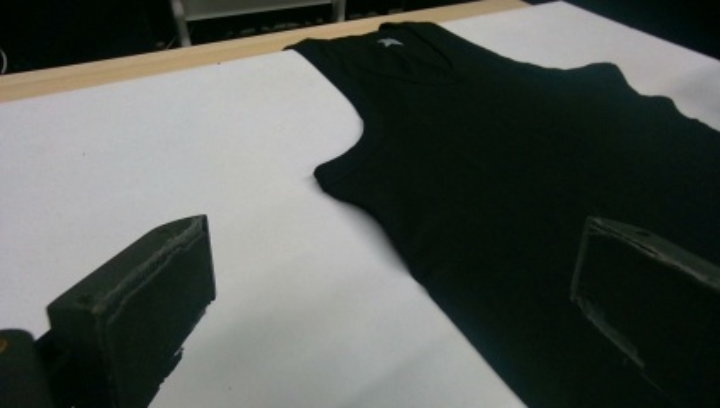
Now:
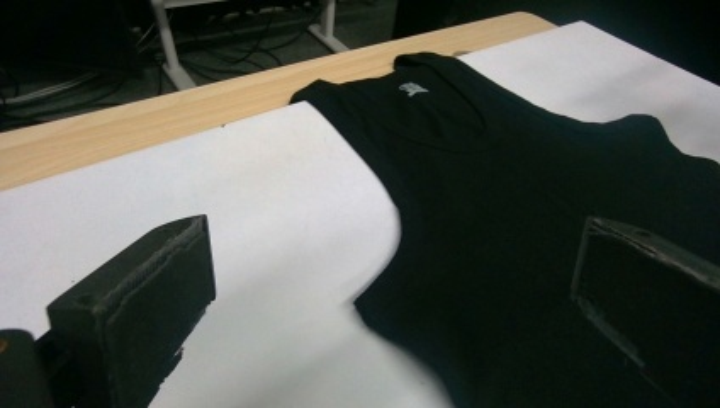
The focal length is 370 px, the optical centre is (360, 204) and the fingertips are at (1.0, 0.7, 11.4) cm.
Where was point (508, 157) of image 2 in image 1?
[469, 89]
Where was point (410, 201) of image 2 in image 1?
[374, 114]
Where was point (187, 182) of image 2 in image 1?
[184, 98]
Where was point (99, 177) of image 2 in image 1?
[109, 92]
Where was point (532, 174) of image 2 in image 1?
[490, 101]
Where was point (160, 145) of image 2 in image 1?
[163, 74]
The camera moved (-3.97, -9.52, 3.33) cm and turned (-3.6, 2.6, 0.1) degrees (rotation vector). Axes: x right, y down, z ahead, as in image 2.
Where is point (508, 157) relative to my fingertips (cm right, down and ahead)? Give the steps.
In image 1: (469, 89)
Lens distortion: small
Corrected for the turn = (469, 89) rotated by (3.6, -2.6, -0.1) degrees = (453, 64)
Disparity in y = 64 - 157 = -93 px
Pixels from centre = 64 - 204 = -140 px
Depth = (focal length · move down - pixels from centre · move ahead) / disparity = (370 · (-9.52) - (-140) · 3.33) / (-93) = (-3522.4 - (-466.2)) / (-93) = -3056.2 / (-93) = 32.9 cm
Right of the camera = (x - centre x) · depth / focal length = (508 - 360) · 32.9 / 370 = 13.2 cm
Down from the camera = (y - centre y) · depth / focal length = (157 - 204) · 32.9 / 370 = -4.2 cm
From the fingertips = (right, down, depth) - fingertips = (13.2, -4.2, 32.9) - (1.0, 0.7, 11.4) = (12.2, -4.9, 21.5) cm
Between the fingers? no
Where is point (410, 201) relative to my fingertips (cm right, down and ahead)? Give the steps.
In image 1: (374, 114)
Lens distortion: small
Corrected for the turn = (374, 114) rotated by (3.6, -2.6, -0.1) degrees = (357, 89)
Disparity in y = 89 - 201 = -112 px
Pixels from centre = 89 - 204 = -115 px
Depth = (focal length · move down - pixels from centre · move ahead) / disparity = (370 · (-9.52) - (-115) · 3.33) / (-112) = (-3522.4 - (-382.95)) / (-112) = -3139.45 / (-112) = 28.0 cm
Right of the camera = (x - centre x) · depth / focal length = (410 - 360) · 28.0 / 370 = 3.8 cm
Down from the camera = (y - centre y) · depth / focal length = (201 - 204) · 28.0 / 370 = -0.2 cm
From the fingertips = (right, down, depth) - fingertips = (3.8, -0.2, 28.0) - (1.0, 0.7, 11.4) = (2.8, -0.9, 16.6) cm
Between the fingers? no
